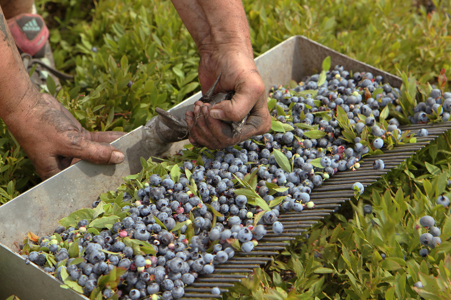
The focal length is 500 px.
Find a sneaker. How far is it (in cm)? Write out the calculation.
Location: (35, 48)
Opposite edges: (20, 14), (56, 85)
Apparent span = √((56 − 20)² + (85 − 14)²) = 80 px
True span ≈ 11.5 cm
Depth = focal length × true span / apparent span = 500 × 11.5 / 80 = 71.9 cm
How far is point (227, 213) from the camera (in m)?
0.49
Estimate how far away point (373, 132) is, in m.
0.56
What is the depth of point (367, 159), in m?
0.56
